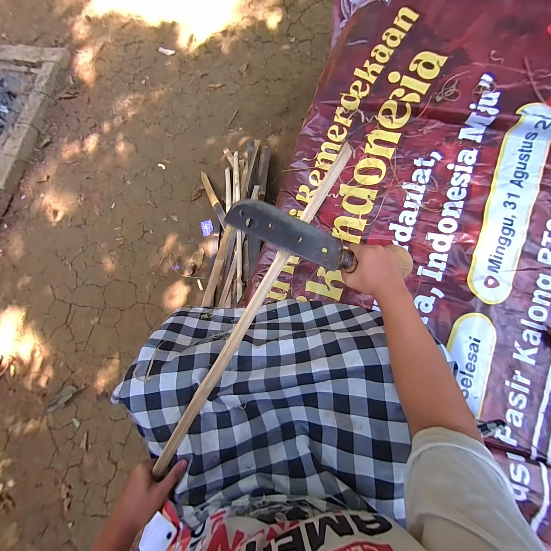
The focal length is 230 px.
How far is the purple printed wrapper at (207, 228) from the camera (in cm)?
120.1
